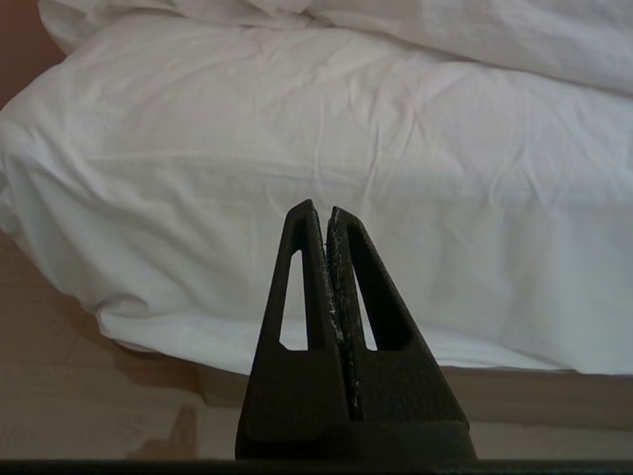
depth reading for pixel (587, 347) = 47.5 centimetres.
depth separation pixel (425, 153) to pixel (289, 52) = 11.2 centimetres.
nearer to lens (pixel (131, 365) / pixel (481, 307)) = Pixel (481, 307).
